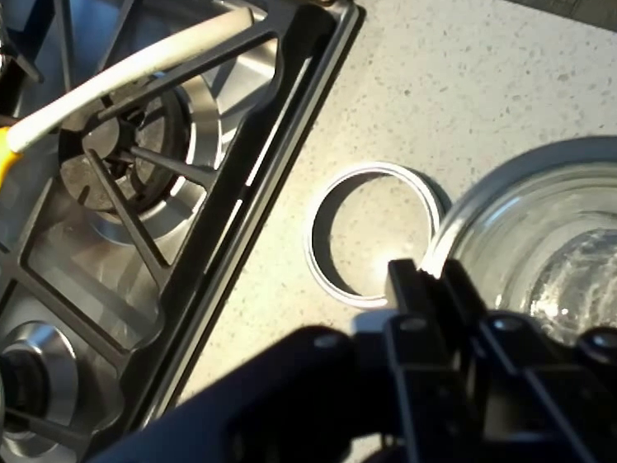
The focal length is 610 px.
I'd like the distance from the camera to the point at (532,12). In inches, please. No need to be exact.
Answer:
13
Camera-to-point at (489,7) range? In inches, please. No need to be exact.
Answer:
14
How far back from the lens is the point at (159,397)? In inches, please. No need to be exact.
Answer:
16
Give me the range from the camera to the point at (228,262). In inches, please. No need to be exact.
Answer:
16
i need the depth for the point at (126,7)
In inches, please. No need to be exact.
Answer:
17
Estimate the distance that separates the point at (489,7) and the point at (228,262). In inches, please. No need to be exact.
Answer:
9
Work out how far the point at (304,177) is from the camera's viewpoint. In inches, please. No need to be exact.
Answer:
16
